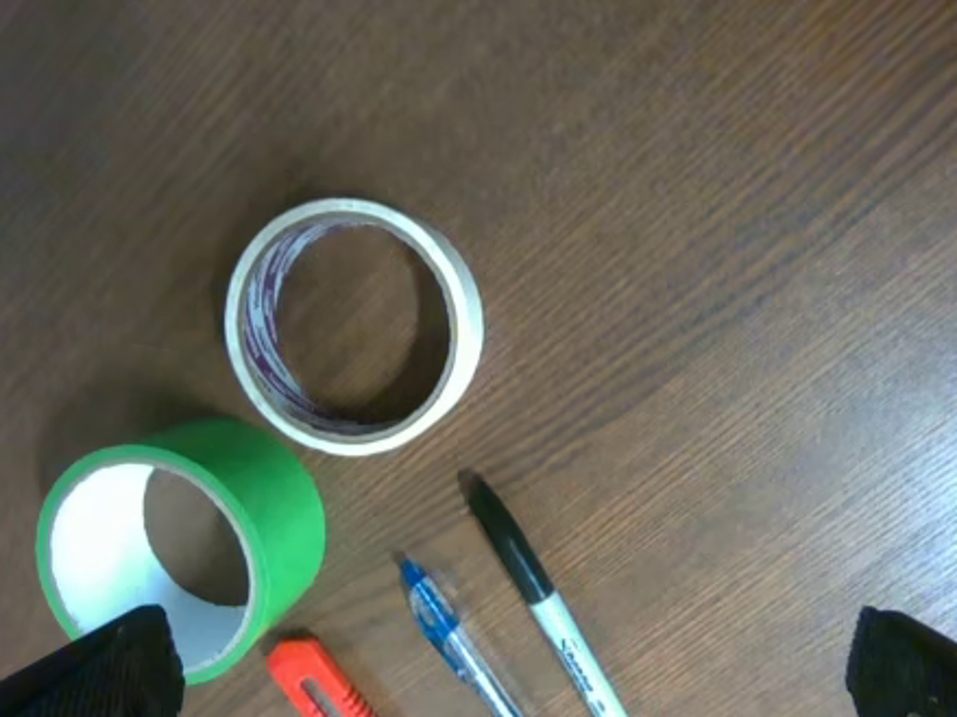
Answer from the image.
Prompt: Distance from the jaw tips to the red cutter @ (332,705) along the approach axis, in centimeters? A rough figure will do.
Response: For the fingertips to be even with the red cutter @ (332,705), the arm must advance 14 centimeters.

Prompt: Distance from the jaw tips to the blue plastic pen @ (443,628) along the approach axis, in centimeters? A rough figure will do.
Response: For the fingertips to be even with the blue plastic pen @ (443,628), the arm must advance 14 centimeters.

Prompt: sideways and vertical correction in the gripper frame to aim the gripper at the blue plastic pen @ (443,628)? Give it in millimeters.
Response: The alignment correction needed for the blue plastic pen @ (443,628) in the tool frame is 32 millimeters left and 133 millimeters down.

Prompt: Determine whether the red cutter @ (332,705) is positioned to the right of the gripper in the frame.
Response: No

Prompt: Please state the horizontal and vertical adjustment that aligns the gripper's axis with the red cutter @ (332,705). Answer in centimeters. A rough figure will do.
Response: Aligning the claw with the red cutter @ (332,705) in gripper coordinates takes 8 centimeters left and 17 centimeters down.

